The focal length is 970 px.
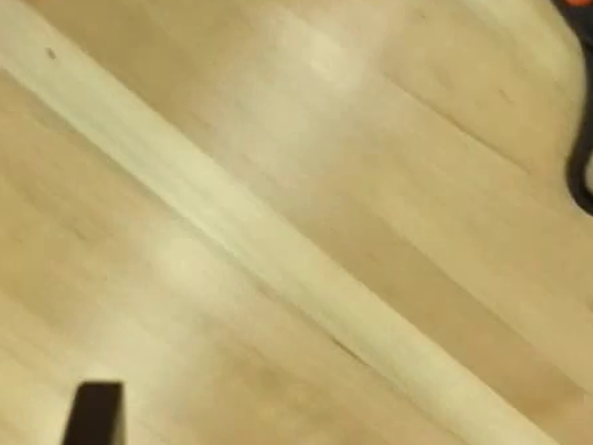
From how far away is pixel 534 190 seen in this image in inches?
15.62

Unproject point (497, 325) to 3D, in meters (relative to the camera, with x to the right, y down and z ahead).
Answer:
(0.085, 0.044, 0.419)

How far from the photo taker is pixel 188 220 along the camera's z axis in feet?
1.320

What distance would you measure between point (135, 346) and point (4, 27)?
0.145 metres

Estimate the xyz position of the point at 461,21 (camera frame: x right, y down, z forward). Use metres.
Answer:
(0.060, -0.073, 0.374)

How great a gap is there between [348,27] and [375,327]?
0.418 feet

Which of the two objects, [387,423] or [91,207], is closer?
[91,207]

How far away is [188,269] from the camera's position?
0.410 meters

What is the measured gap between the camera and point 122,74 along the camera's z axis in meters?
0.380

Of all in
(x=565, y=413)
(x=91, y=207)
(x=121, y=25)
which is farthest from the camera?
(x=565, y=413)

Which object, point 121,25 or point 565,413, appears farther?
point 565,413

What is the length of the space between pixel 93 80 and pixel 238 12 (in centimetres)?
6.2

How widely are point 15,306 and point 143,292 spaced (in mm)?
58

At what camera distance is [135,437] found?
442 mm

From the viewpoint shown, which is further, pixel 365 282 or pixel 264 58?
pixel 365 282

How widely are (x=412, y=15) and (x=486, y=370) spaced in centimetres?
15.6

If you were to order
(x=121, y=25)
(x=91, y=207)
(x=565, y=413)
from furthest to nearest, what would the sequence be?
(x=565, y=413)
(x=91, y=207)
(x=121, y=25)

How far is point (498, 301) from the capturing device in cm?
41.5

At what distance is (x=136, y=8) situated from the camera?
0.371m

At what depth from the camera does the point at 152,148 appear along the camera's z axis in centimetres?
39.2

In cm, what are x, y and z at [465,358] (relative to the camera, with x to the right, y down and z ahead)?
(7.3, 5.9, 42.5)

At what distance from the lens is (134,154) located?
15.43 inches

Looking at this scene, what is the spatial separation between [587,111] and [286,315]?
0.472 feet
